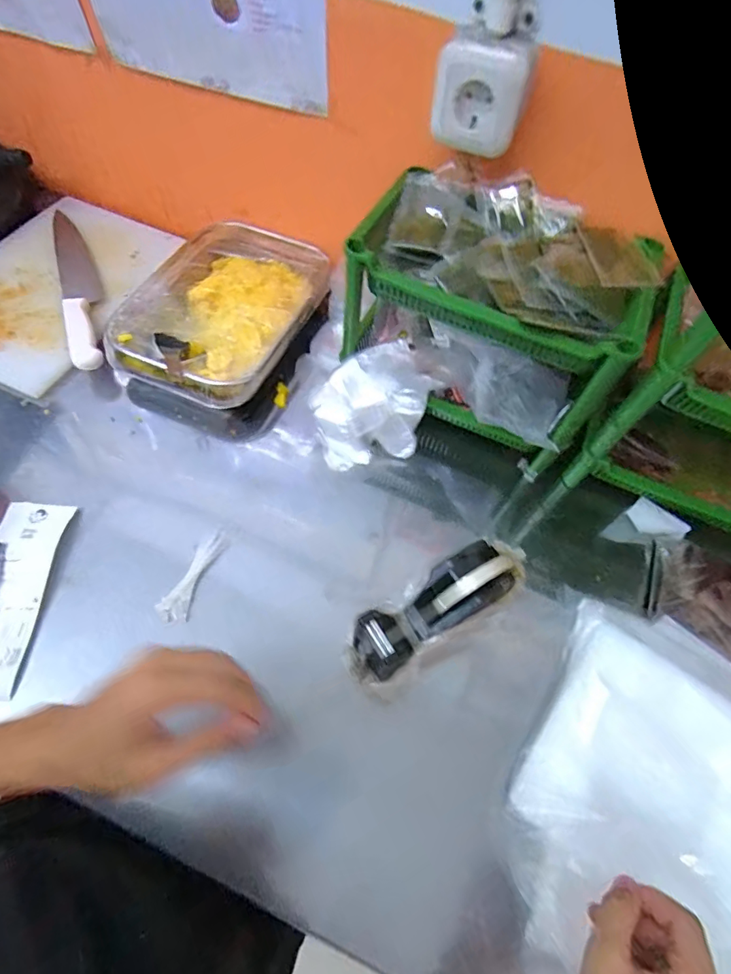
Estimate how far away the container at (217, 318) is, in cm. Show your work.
Opposite edges: (266, 230), (173, 420)
Physical span: about 29.8 cm
Span in the image = sqrt((266 - 173)^2 + (420 - 230)^2) = 212 px
Focal length: about 480 px
Depth = focal length * physical span / span in the image = 480 * 29.8 / 212 = 67.5 cm
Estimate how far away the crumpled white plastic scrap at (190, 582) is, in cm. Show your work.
Opposite edges: (225, 537), (165, 622)
Physical span: about 11.2 cm
Span in the image = sqrt((225 - 165)^2 + (622 - 537)^2) = 104 px
Depth = focal length * physical span / span in the image = 480 * 11.2 / 104 = 51.7 cm
